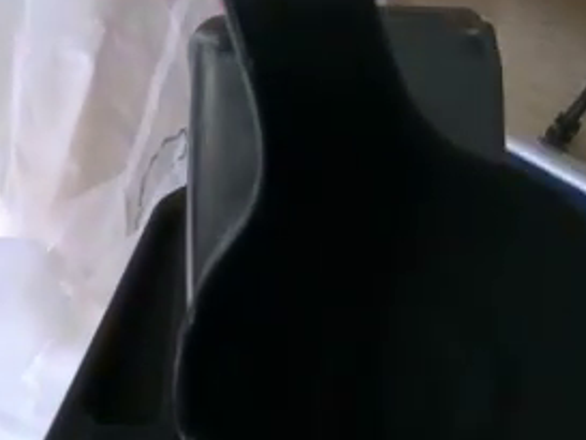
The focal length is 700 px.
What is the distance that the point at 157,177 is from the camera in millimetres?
378

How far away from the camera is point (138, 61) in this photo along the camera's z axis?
386 mm

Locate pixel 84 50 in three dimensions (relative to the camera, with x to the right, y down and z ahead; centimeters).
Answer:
(-11.6, -9.5, 39.0)

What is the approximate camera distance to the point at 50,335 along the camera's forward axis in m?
0.35

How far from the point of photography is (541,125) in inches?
11.25

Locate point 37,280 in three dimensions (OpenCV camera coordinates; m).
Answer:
(-0.130, 0.031, 0.349)

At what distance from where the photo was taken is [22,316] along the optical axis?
0.34 meters

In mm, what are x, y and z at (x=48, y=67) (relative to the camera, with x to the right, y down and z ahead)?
(-133, -83, 377)

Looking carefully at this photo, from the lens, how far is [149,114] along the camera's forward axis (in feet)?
1.26

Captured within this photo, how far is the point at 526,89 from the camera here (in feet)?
0.95

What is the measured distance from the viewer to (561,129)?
0.901ft

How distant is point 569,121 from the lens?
0.27 metres

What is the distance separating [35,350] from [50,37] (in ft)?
0.55
